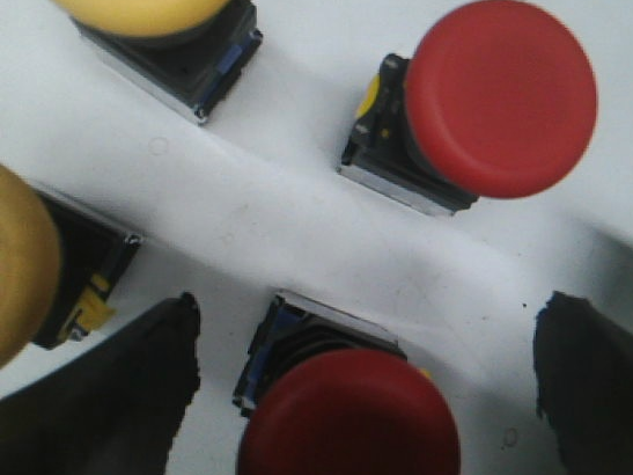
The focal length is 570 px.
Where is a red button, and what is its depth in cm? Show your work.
Pixel: (502, 86)
Endpoints: (405, 98), (596, 98)
Size in the image = 596 - 405 = 191 px
Actual size ≈ 3.8 cm
Depth = focal length · actual size / size in the image = 570 · 3.8 / 191 = 11.3 cm
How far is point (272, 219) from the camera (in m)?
0.170
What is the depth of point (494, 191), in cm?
10.7
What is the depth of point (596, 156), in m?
0.196
